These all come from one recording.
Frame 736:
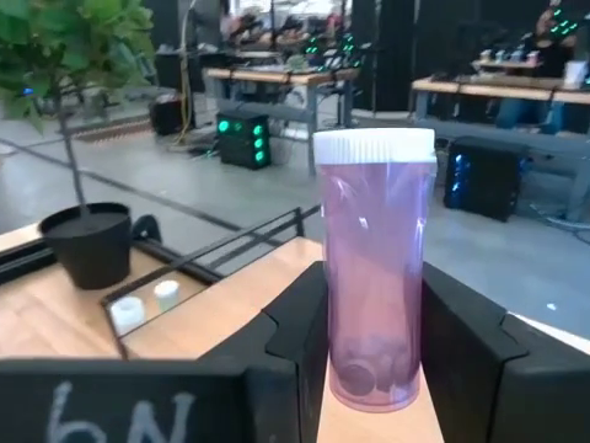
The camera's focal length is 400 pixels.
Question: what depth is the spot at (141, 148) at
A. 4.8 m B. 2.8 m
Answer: A

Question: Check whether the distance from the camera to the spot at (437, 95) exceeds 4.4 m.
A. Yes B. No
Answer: B

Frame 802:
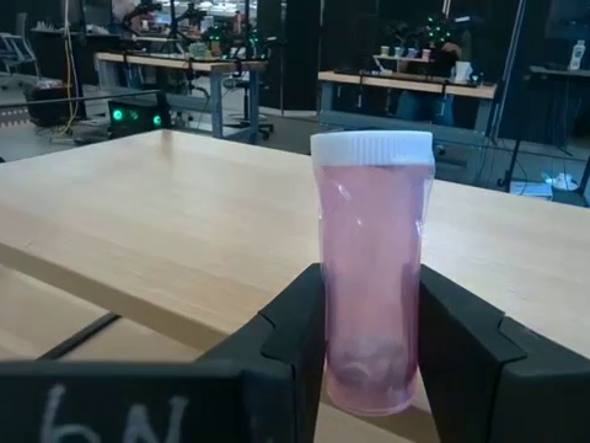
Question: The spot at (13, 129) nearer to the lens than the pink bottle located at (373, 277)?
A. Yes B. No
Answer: B

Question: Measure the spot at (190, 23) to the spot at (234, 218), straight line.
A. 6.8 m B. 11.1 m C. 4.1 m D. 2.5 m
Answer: C

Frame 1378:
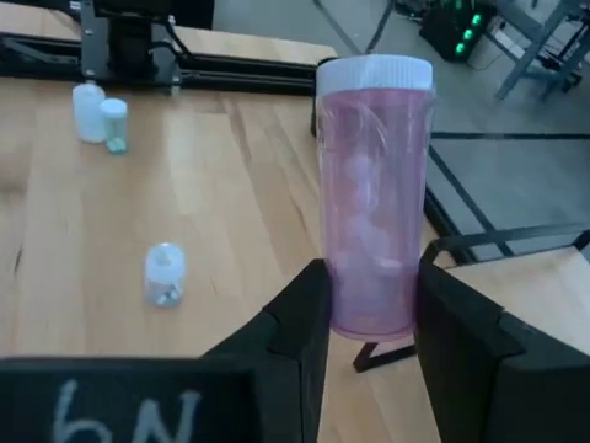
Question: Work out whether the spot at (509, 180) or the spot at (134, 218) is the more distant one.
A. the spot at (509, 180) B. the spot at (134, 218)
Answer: A

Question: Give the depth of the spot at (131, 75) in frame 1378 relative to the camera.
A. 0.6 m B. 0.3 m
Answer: A

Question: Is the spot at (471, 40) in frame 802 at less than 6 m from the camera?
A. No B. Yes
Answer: B

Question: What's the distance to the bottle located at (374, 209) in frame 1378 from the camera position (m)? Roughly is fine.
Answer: 0.1 m

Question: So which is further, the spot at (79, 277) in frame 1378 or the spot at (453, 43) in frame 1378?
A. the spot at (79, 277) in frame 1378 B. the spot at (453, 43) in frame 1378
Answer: B

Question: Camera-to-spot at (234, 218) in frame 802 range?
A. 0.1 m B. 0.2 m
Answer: B

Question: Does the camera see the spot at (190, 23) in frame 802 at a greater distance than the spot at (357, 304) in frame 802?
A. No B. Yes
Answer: B

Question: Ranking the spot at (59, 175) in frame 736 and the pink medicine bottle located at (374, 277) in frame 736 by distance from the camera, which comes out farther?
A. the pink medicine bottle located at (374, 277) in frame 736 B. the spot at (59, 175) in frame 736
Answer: B

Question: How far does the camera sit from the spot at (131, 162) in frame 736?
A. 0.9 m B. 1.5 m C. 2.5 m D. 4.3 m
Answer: D

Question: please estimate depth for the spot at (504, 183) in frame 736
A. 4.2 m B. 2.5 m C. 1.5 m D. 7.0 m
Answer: B

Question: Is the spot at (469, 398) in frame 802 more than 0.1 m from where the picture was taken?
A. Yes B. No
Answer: B

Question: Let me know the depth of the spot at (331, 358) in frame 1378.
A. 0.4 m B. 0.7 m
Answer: A

